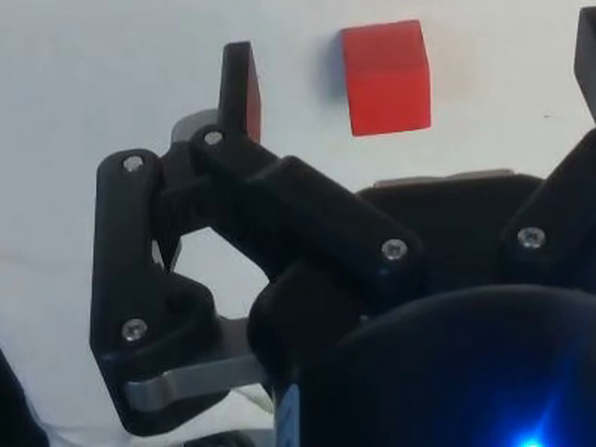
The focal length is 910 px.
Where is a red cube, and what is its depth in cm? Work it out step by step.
Location: (386, 60)
Edge pixels: (381, 25), (393, 131)
Size in pixels = sqrt((393 - 381)**2 + (131 - 25)**2) = 107 px
True size ~ 6.6 cm
Depth = focal length * true size / size in pixels = 910 * 6.6 / 107 = 56.1 cm
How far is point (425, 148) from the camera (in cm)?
64.3
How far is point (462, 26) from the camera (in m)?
0.57
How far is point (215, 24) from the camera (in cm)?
56.6
